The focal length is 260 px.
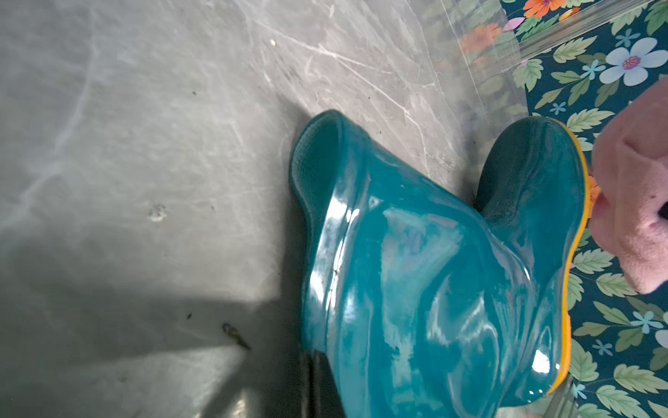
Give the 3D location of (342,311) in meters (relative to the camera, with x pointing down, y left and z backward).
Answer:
(0.040, -0.003, -0.107)

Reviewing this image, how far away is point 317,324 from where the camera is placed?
0.097 meters

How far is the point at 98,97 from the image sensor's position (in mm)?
75

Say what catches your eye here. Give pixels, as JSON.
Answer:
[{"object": "cloth", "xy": [648, 177]}]

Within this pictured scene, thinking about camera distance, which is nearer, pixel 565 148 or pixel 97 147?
pixel 97 147

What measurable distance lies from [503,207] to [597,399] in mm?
637

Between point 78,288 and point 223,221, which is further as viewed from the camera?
point 223,221

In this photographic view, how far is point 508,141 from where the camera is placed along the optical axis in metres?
0.265

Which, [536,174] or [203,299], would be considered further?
[536,174]

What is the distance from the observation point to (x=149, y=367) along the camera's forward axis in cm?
7.3

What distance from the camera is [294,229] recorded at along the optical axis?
0.117m

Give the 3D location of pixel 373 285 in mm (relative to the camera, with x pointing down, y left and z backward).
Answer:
(33, -18, -120)

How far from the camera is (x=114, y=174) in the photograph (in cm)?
7.4

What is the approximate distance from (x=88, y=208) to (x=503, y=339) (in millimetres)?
209

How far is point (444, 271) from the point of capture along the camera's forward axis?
0.143m

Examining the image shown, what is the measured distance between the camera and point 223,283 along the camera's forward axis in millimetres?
92

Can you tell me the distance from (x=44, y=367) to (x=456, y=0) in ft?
1.541

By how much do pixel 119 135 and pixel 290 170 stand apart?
6.3 centimetres
